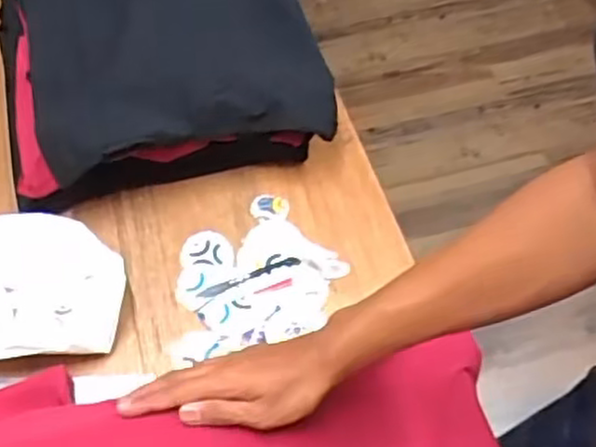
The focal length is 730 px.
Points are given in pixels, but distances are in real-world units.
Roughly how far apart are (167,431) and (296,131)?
0.35m

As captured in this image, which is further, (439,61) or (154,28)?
(439,61)

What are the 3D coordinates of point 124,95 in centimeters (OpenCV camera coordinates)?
(-18.4, -13.3, 76.3)

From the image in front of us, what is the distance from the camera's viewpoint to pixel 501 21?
2.18 meters

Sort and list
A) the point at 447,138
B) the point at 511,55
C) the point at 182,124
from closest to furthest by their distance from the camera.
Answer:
the point at 182,124, the point at 447,138, the point at 511,55

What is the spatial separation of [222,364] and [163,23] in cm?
41.8

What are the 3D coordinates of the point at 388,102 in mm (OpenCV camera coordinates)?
(232, -312, 1951)

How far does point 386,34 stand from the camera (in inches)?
82.33

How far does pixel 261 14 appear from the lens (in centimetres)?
86.6

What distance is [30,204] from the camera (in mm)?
768

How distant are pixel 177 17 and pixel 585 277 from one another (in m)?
0.54

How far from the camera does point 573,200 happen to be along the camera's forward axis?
0.49 meters

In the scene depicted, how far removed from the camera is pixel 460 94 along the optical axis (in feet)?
6.59

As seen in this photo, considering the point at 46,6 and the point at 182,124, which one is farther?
the point at 46,6

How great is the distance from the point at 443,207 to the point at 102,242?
45.46 inches

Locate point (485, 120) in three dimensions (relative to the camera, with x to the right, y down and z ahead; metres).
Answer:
(0.485, -0.265, 1.965)

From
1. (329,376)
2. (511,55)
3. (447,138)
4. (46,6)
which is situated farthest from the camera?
(511,55)

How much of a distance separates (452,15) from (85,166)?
166.8 cm

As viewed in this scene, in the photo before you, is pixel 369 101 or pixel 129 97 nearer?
pixel 129 97

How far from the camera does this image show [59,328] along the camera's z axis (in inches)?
28.55

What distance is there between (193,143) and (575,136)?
142.7 cm

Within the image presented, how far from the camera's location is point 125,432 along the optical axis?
0.59 metres

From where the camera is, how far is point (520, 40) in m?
2.15
